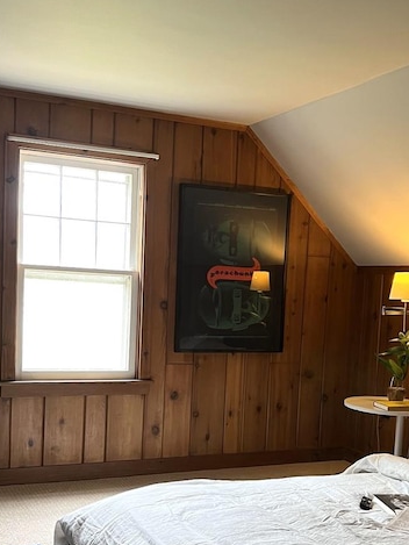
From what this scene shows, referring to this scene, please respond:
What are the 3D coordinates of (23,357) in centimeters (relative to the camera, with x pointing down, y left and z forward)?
(53, 113, 479)

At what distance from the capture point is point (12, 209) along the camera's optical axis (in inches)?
185

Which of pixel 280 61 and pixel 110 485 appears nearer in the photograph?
pixel 280 61

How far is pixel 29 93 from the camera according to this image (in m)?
4.72

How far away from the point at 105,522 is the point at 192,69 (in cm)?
230

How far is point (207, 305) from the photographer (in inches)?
205

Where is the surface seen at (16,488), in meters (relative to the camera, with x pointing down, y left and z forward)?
(1.31, 1.14, 4.57)

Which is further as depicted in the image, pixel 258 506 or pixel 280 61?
pixel 280 61

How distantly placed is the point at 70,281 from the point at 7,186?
2.26 feet

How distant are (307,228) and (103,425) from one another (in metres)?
2.03

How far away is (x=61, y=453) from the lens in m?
4.83

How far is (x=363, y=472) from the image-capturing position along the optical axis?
4.00 m

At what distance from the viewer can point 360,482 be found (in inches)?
142

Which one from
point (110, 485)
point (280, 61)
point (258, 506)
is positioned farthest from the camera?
point (110, 485)

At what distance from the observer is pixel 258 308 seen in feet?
17.6

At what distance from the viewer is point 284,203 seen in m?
5.47

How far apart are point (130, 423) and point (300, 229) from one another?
185 cm

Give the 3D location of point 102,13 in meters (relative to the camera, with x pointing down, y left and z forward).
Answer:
(-1.07, 0.42, 3.34)

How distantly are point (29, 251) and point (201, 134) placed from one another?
4.57 ft

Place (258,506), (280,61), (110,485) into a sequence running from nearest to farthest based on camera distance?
(258,506) < (280,61) < (110,485)

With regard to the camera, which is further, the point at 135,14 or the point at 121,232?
the point at 121,232

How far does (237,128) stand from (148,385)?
1.84m

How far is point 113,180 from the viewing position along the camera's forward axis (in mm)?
5048
